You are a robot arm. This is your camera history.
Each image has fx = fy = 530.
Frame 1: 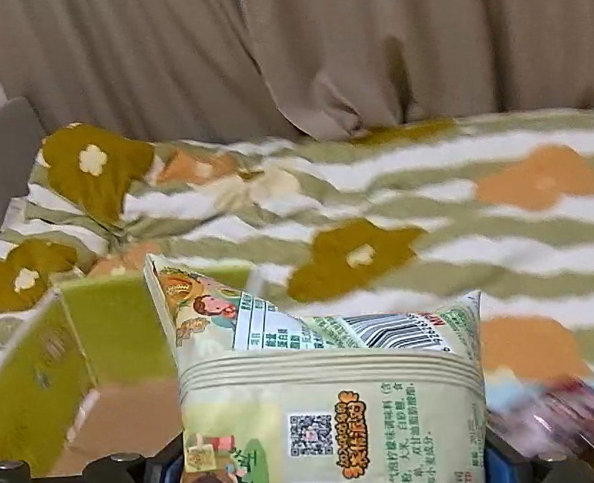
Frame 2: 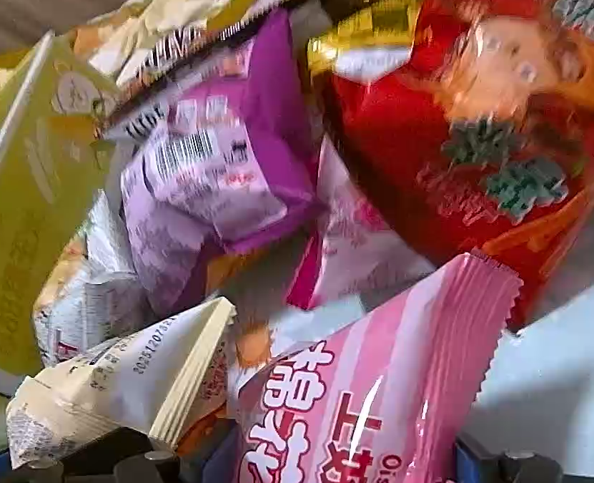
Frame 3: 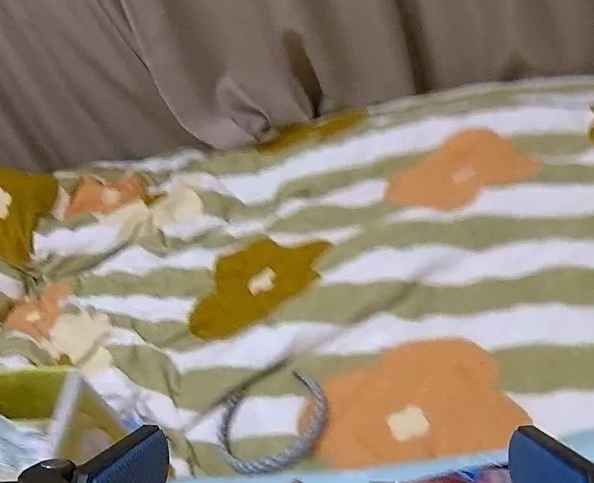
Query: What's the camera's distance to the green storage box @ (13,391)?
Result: 40.6 centimetres
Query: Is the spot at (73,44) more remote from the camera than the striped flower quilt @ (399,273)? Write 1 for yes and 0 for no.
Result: 1
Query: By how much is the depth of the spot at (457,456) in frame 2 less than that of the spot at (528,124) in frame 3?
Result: 84.5 centimetres
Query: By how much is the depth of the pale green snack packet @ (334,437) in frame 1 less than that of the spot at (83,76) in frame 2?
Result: 32.0 centimetres
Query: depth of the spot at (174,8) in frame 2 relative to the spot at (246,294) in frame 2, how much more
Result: 79.4 centimetres
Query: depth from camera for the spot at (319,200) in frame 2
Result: 20.5 centimetres
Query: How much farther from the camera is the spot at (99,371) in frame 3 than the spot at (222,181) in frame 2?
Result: 61.4 centimetres
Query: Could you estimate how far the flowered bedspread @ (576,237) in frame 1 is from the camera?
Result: 81.4 centimetres
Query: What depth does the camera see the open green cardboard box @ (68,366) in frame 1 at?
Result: 51.6 centimetres
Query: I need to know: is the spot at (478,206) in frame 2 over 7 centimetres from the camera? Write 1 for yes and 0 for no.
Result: 1
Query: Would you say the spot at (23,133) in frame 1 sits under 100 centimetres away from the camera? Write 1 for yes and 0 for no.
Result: 0
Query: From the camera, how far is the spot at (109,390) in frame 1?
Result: 54.4 centimetres
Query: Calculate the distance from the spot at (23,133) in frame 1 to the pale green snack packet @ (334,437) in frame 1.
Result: 178.2 centimetres
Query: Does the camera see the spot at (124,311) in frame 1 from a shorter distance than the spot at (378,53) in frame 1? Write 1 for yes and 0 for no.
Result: 1
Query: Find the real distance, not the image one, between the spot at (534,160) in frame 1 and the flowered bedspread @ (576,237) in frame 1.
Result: 25.1 centimetres
